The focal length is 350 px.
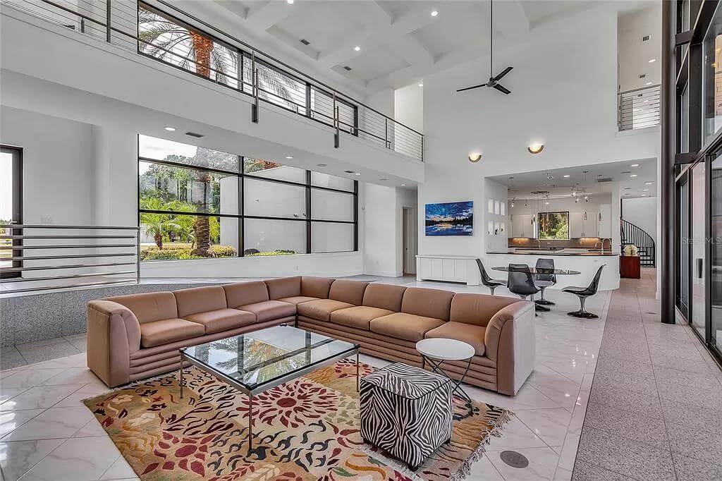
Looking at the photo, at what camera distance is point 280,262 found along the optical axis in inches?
360

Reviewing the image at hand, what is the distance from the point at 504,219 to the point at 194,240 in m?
8.41

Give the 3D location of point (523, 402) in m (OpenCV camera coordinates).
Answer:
(1.32, 1.32, 2.87)

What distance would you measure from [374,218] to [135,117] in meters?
7.66

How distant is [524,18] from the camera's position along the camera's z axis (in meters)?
8.00

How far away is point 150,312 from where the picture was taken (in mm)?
3795

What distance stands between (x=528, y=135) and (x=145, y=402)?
30.1 feet

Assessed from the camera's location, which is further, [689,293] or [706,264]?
[689,293]

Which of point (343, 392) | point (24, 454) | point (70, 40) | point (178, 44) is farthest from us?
point (178, 44)

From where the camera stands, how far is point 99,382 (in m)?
3.23

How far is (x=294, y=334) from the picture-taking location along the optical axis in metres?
3.60

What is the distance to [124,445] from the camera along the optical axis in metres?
2.29

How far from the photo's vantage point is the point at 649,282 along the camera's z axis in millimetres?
9773

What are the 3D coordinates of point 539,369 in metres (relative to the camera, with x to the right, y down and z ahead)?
(1.81, 1.31, 3.58)

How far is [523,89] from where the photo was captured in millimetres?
8742

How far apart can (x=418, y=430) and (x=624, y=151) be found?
323 inches

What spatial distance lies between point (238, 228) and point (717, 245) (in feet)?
26.7

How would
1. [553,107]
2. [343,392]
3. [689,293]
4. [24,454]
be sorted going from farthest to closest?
1. [553,107]
2. [689,293]
3. [343,392]
4. [24,454]

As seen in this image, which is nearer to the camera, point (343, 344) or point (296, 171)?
point (343, 344)

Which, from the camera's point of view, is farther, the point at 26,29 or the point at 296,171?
the point at 296,171

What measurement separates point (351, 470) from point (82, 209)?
23.7ft

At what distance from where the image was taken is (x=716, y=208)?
3.99m

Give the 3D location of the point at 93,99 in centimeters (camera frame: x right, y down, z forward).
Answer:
(-311, -164, 408)
